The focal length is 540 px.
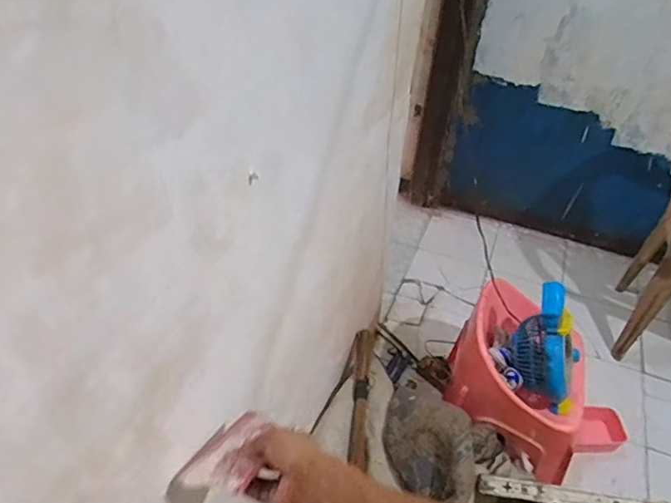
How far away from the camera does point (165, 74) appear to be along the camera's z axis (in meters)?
0.43

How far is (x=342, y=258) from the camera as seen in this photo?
1076 millimetres

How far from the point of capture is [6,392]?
0.38m

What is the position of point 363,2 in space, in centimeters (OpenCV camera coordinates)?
(4.2, -36.1, 77.7)

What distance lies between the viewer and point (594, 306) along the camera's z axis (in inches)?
72.13

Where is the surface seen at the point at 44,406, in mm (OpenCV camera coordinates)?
(-215, 115, 419)

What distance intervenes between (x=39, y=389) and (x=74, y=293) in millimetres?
73

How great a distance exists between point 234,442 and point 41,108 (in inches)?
18.41

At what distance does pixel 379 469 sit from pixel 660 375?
1.08m

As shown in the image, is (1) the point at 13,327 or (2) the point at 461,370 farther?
(2) the point at 461,370

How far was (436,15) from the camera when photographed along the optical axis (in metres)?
1.71

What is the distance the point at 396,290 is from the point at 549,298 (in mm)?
723

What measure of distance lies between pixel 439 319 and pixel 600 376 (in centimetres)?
52.8

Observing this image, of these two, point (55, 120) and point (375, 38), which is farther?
point (375, 38)

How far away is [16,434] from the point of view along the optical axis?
0.40 metres

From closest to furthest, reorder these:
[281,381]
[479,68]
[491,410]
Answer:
1. [281,381]
2. [491,410]
3. [479,68]

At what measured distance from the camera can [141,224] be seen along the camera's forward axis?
463 mm

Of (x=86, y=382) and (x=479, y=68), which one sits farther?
(x=479, y=68)

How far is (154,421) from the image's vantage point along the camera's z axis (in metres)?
0.58

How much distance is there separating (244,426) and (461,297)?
49.64 inches

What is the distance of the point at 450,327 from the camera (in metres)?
1.78

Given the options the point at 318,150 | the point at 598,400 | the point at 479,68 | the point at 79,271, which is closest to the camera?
the point at 79,271

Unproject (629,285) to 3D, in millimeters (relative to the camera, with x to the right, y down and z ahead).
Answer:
(1078, 125, 1892)
